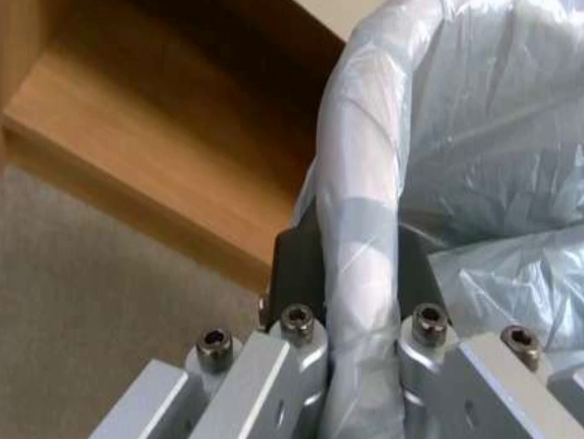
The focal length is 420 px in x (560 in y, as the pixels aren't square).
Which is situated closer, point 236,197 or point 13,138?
point 13,138

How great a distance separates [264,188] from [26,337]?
0.25m

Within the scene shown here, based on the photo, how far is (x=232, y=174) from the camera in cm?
46.2

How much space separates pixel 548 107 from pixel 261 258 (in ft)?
1.11

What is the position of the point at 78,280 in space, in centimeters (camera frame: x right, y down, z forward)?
(-20.2, 4.3, 39.3)

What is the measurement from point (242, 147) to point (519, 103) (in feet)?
1.29

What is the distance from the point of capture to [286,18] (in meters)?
0.58

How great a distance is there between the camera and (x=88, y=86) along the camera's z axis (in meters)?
0.41

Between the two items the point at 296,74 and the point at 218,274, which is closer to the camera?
the point at 218,274

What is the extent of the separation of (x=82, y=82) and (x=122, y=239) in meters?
0.12

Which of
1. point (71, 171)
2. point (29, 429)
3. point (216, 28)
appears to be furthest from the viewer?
point (216, 28)

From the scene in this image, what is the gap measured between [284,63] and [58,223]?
0.34 m

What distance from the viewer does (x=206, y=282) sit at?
1.516 feet

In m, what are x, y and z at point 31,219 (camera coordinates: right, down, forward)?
(-0.246, 0.000, 0.393)

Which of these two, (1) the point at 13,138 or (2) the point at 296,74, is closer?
(1) the point at 13,138

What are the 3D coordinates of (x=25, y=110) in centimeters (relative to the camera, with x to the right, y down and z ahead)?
(-23.2, -7.1, 36.2)

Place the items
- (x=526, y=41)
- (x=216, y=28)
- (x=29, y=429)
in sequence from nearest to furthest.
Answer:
(x=526, y=41) → (x=29, y=429) → (x=216, y=28)

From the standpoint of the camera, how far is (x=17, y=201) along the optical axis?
0.39 meters

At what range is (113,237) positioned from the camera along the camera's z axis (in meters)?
0.43

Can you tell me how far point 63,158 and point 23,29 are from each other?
0.09 m

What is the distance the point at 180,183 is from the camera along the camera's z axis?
0.42 metres

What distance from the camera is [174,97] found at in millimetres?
464

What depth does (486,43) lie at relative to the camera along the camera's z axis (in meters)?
0.10
